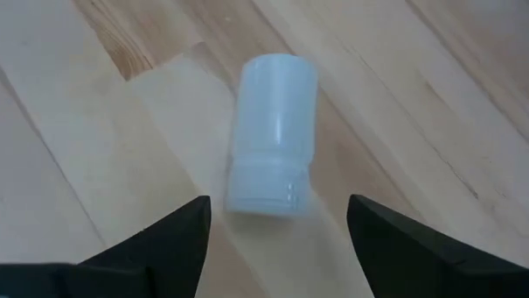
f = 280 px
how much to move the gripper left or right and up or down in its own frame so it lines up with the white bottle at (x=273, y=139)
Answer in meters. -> It's 0.003 metres to the left and 0.025 metres up.
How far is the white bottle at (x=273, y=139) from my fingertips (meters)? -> That's about 0.026 metres.
